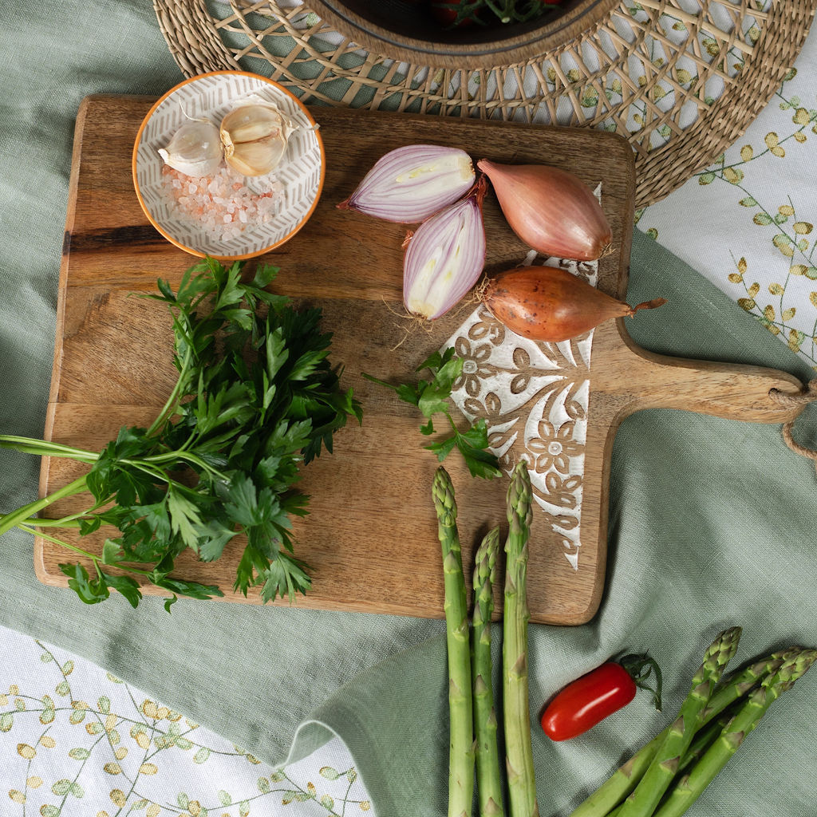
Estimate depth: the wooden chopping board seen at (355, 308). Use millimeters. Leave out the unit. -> 563
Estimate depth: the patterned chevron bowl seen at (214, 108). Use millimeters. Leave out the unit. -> 544
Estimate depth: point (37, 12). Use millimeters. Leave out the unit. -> 570
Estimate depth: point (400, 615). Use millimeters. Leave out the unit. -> 584
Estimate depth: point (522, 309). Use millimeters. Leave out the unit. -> 545
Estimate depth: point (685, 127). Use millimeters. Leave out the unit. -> 571
